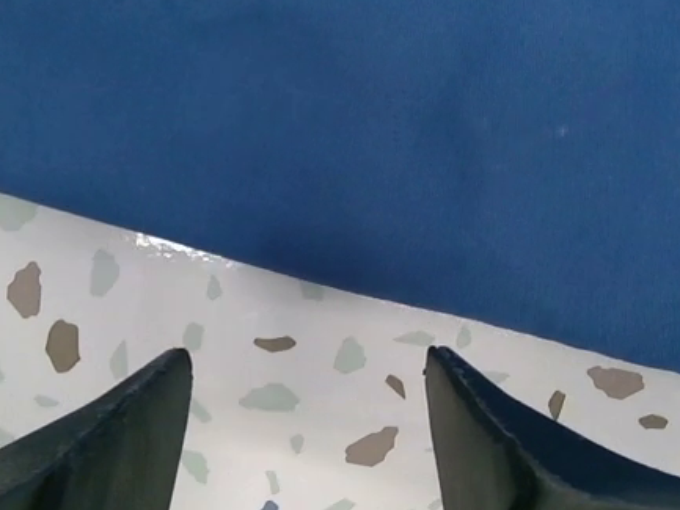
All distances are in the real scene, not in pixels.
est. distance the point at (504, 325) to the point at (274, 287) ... 7.8 centimetres
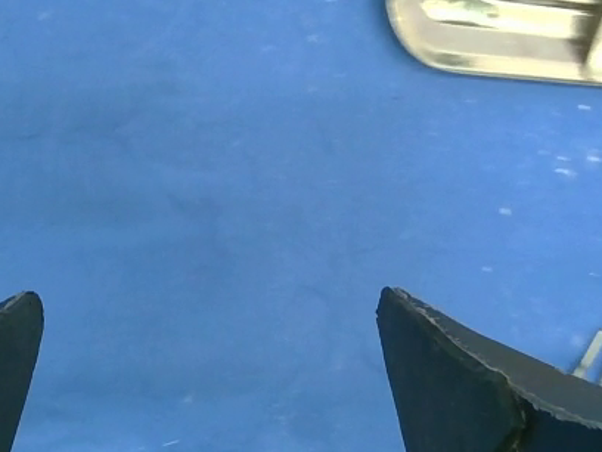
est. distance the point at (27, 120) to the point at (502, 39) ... 21.6 centimetres
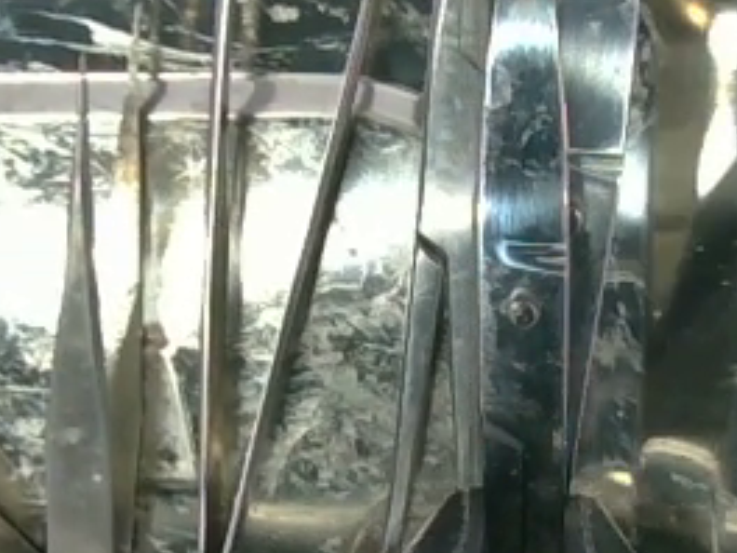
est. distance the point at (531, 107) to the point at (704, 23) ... 2.2 centimetres
